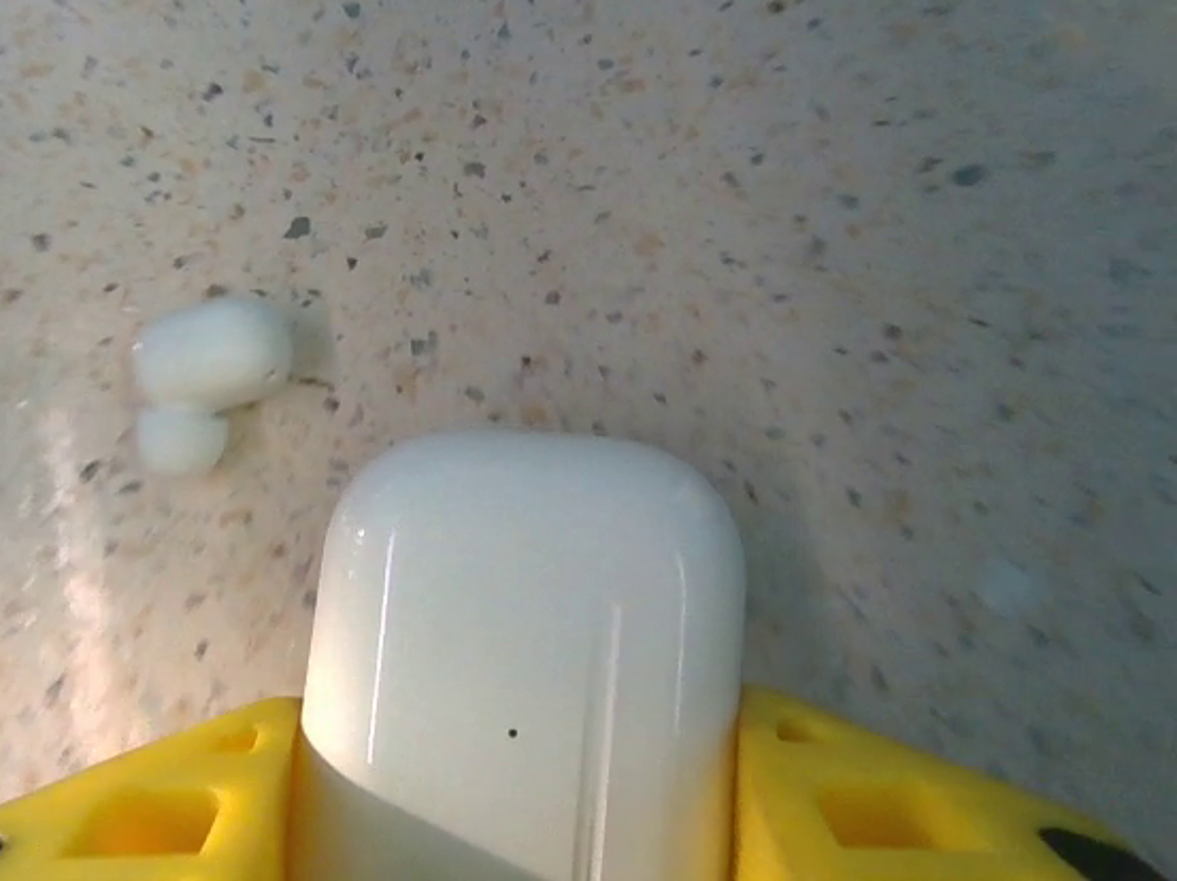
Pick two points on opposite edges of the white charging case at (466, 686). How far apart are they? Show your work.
Actual span ≈ 4.2 cm
Edge pixels: (307, 678), (738, 702)
Span in pixels = √((738 - 307)² + (702 - 678)²) = 432 px
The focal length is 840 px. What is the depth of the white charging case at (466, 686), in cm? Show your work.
Depth = focal length · actual span / span in pixels = 840 · 4.2 / 432 = 8.2 cm
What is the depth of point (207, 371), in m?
0.113
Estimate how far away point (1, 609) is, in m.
0.118
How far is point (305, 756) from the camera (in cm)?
7.9
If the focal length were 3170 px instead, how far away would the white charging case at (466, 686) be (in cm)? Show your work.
Depth = focal length · actual span / span in pixels = 3170 · 4.2 / 432 = 30.8 cm
